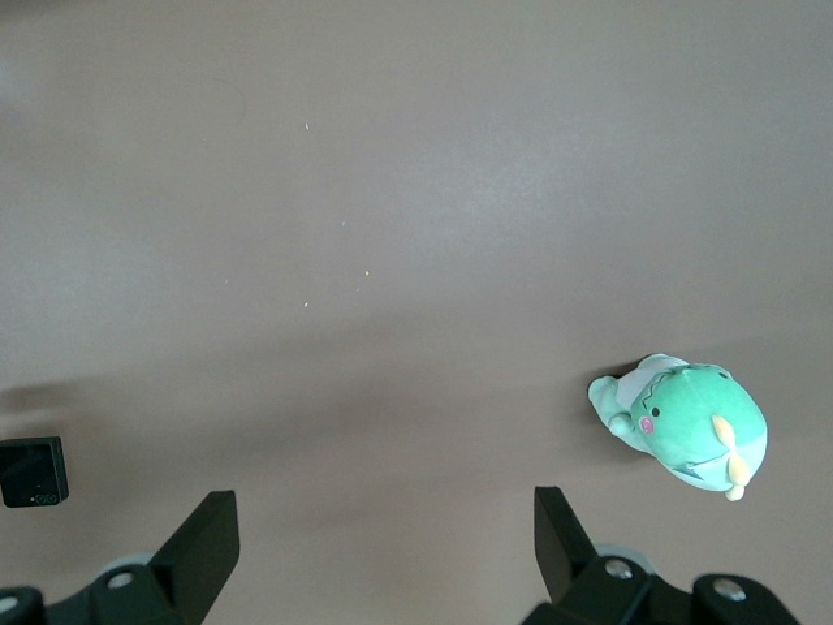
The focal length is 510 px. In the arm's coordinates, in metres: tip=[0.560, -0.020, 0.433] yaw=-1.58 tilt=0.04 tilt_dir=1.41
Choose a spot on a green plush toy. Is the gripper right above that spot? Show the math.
Green plush toy: at (683, 413)
Spot straight below the gripper: (421, 324)
Gap right in the image ≈ 0.228 m
Gap up in the image ≈ -0.055 m
Image right, in the arm's axes = (cos(yaw), sin(yaw)) = (cos(-1.58), sin(-1.58)) = (-0.009, -1.000)
Image up, in the arm's axes = (-sin(yaw), cos(yaw)) = (1.000, -0.009)
Move = gap right × image right + gap up × image up = 0.228 × (-0.009, -1.000) + (-0.055) × (1.000, -0.009) = (-0.057, -0.228) m
New position = tip + move = (0.560, -0.020) + (-0.057, -0.228) = (0.503, -0.248) m
Length of the move = √((-0.057)² + (-0.228)²) = 0.235 m
Lined up (within 0.02 m)? 0.235 ≥ 0.02, so no
